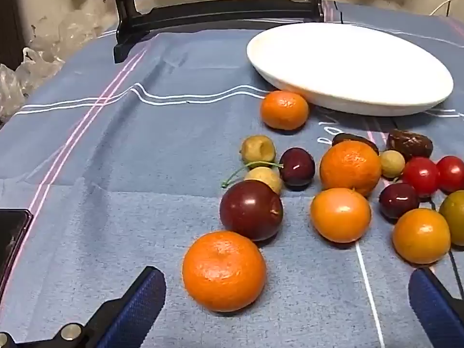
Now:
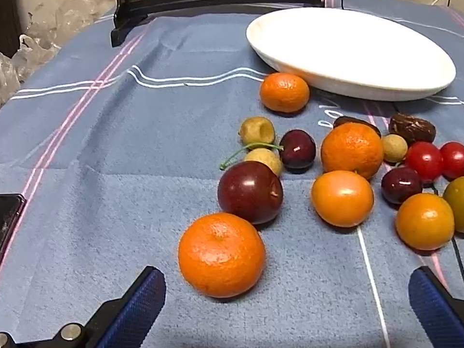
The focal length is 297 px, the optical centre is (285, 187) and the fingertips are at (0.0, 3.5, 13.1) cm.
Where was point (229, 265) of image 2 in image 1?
[231, 281]
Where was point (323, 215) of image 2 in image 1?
[322, 231]
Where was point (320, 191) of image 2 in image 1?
[318, 208]
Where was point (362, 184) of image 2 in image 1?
[359, 201]
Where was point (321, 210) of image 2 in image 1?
[320, 227]
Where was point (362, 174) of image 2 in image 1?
[359, 191]
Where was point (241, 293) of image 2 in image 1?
[243, 308]
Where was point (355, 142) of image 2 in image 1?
[352, 160]
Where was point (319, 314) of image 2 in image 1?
[319, 327]
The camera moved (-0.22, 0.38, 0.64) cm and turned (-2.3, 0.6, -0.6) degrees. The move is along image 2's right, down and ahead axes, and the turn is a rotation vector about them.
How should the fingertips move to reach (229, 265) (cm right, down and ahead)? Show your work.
Same point in image 1: (231, 281)
Lens distortion: small
With the camera's turn undone = (231, 281) rotated by (2.3, -0.6, 0.6) degrees = (228, 268)
Parallax in y = 268 - 265 = 3 px, too small to triangulate
Estimated depth: about 13.1 cm
Right of the camera: about -2.6 cm
Down from the camera: about 3.6 cm
Offset = (right, down, depth) - fingertips = (-2.6, 3.6, 13.1) - (0.0, 3.5, 13.1) = (-2.6, 0.1, 0.0) cm
Would closing now pinch that exact spot? maybe
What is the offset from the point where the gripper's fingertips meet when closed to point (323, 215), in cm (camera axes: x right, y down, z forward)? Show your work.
Same point in image 1: (322, 231)
Lens distortion: small
With the camera's turn undone = (322, 231) rotated by (2.3, -0.6, 0.6) degrees = (318, 219)
Parallax in x = 318 - 323 = -5 px, too small to triangulate
Estimated depth: about 17.4 cm
Right of the camera = (x - centre x) * depth / focal length = (323 - 285) * 17.4 / 297 = 2.2 cm
Down from the camera = (y - centre y) * depth / focal length = (215 - 187) * 17.4 / 297 = 1.6 cm
Offset = (right, down, depth) - fingertips = (2.2, 1.6, 17.4) - (0.0, 3.5, 13.1) = (2.2, -1.9, 4.3) cm
Would closing now pinch that exact spot? no
